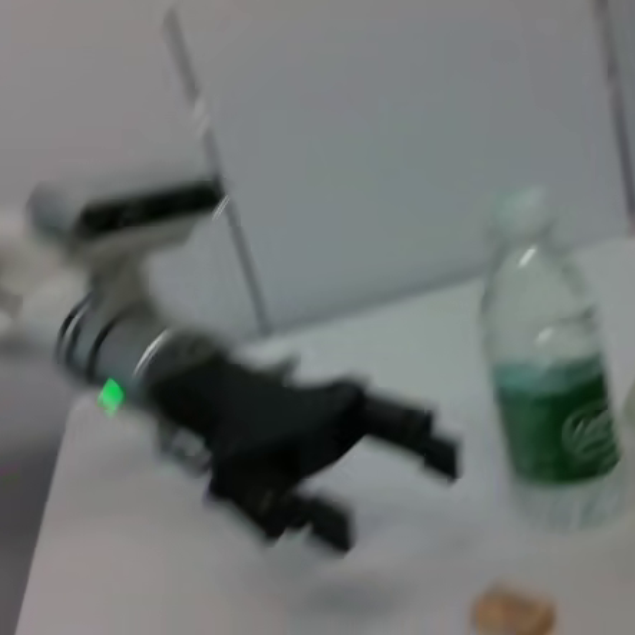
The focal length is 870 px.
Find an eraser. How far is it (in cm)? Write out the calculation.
Pixel: (515, 612)
Endpoints: (470, 612), (555, 612)
Apparent size = 555 - 470 = 85 px
Physical size ≈ 3.7 cm
Depth = focal length × physical size / apparent size = 870 × 3.7 / 85 = 37.9 cm
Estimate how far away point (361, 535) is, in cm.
48.7
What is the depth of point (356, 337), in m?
0.80
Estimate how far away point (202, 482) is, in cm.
58.9
